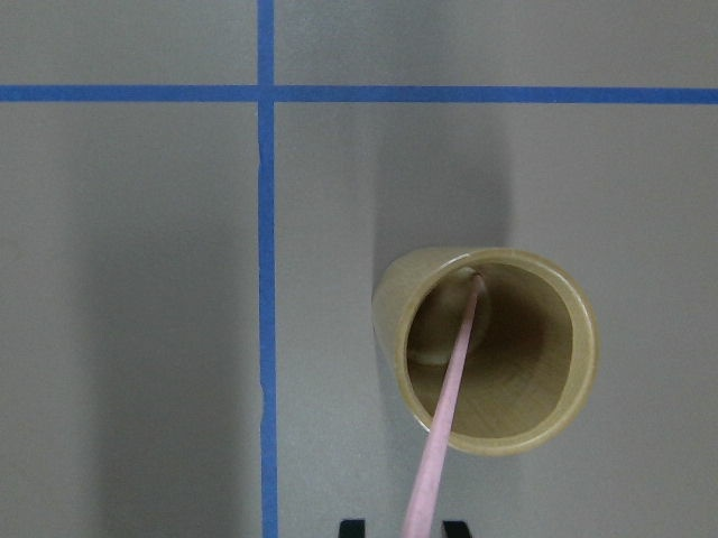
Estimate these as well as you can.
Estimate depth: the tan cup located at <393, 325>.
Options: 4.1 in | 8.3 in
8.3 in
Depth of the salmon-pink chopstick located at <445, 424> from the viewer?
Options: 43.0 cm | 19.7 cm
19.7 cm
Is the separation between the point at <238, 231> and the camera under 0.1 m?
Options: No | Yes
No
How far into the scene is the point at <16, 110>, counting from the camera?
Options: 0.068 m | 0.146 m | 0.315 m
0.315 m
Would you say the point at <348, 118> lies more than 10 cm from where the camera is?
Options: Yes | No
Yes
